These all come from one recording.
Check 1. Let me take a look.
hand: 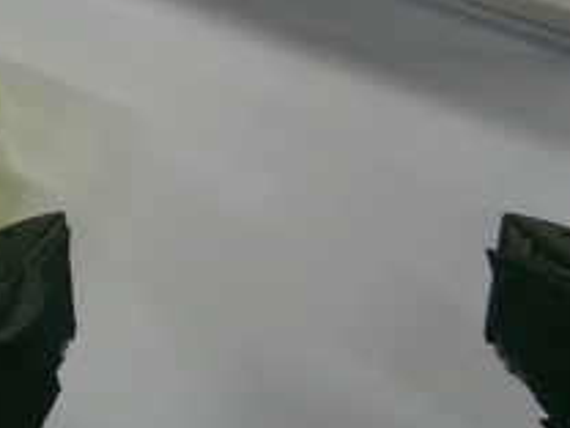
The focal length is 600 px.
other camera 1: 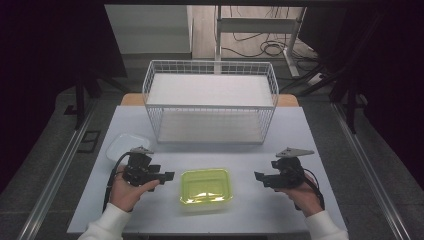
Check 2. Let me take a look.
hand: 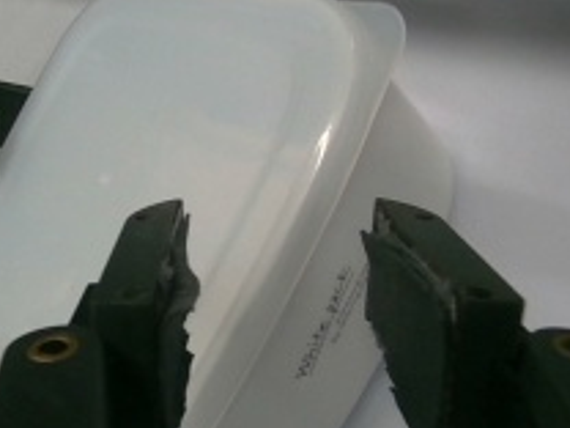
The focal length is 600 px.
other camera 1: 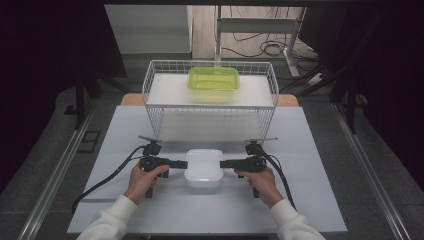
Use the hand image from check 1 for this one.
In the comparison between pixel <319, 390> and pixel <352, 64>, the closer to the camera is pixel <319, 390>.
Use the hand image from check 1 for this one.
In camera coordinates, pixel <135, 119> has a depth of 8.8 inches.
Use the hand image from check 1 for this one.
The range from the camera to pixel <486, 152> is 8.1 inches.
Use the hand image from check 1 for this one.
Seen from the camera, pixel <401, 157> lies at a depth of 8.2 inches.
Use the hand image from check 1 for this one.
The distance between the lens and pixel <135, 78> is 9.2 inches.
